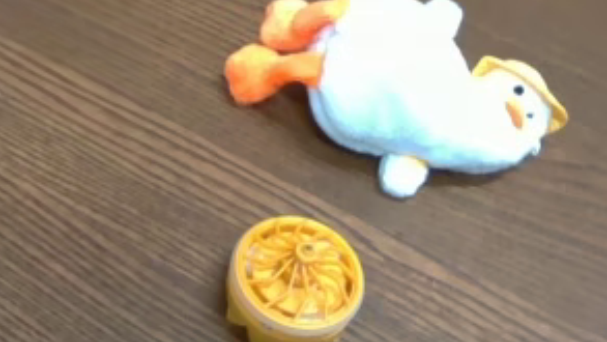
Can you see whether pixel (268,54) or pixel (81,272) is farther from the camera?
pixel (268,54)
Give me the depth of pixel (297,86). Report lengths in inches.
14.4
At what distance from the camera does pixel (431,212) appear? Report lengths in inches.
13.1
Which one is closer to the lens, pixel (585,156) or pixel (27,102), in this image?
pixel (27,102)
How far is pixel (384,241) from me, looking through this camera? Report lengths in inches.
12.3
